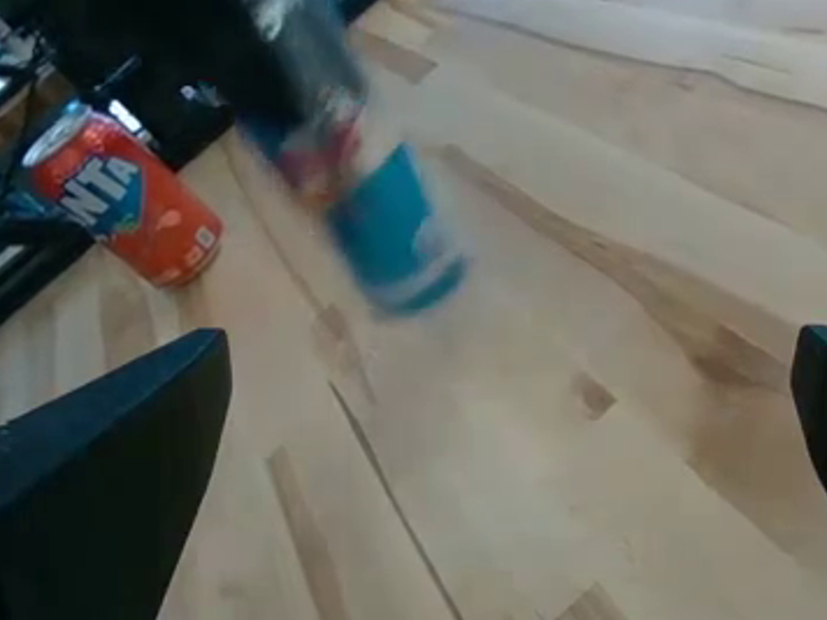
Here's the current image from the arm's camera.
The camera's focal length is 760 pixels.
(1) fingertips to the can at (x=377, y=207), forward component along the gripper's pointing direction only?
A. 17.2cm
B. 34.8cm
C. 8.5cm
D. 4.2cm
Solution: A.
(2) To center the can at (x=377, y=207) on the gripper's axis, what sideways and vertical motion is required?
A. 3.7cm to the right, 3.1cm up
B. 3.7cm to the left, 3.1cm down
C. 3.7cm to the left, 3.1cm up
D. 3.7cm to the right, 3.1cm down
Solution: B.
